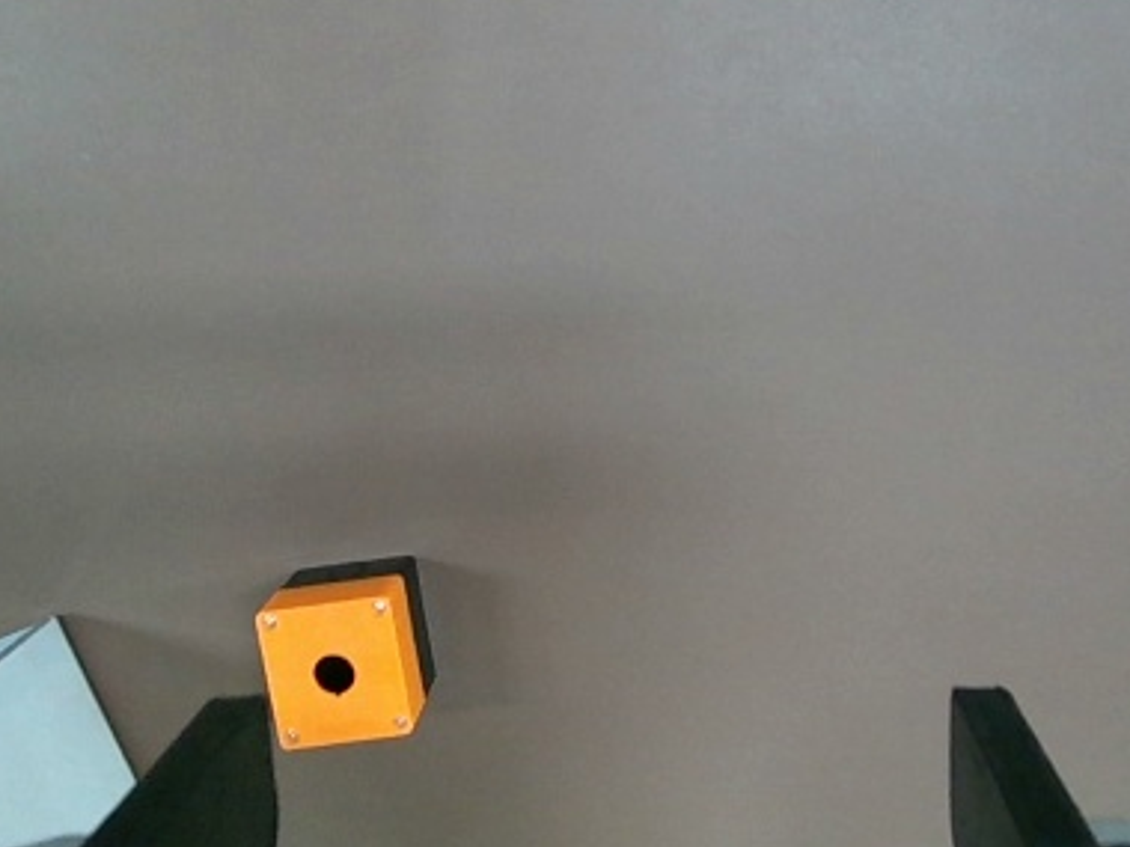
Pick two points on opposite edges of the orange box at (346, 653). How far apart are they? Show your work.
True size ≈ 8.8 cm
Edges: (266, 667), (430, 640)
Size in pixels = √((430 − 266)² + (667 − 640)²) = 166 px
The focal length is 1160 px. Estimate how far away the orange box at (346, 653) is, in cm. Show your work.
Distance = focal length × true size / size in pixels = 1160 × 8.8 / 166 = 61.5 cm
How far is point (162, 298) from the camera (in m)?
0.644
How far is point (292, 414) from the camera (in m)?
0.653
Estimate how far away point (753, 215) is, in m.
0.639
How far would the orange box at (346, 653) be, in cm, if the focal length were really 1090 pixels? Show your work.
Distance = focal length × true size / size in pixels = 1090 × 8.8 / 166 = 57.8 cm
